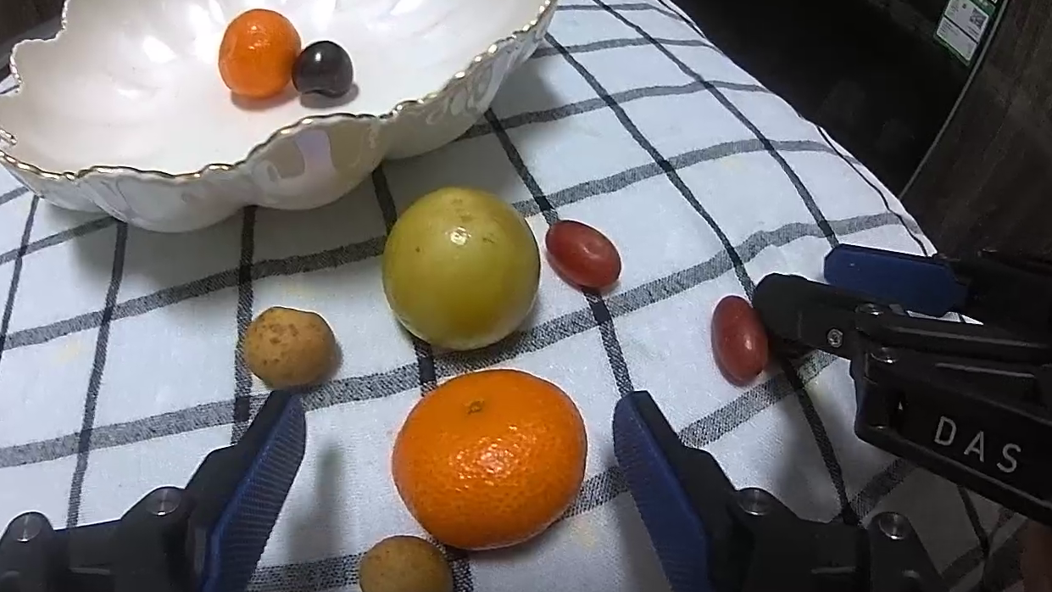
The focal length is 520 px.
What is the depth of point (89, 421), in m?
0.142
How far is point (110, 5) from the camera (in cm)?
24.4
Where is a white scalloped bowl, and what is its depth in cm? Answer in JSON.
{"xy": [118, 120], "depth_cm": 23.3}
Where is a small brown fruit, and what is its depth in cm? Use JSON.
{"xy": [405, 575], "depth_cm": 10.4}
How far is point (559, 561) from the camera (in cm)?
12.0
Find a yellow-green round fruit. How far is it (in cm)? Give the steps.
Pixel: (462, 257)
Endpoints: (451, 349), (471, 188)
Apparent size = √((471 − 451)² + (349 − 188)²) = 162 px
Real size ≈ 4.6 cm
Depth = focal length × real size ÷ apparent size = 520 × 4.6 ÷ 162 = 14.8 cm
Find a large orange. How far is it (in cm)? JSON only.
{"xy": [490, 453], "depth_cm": 10.6}
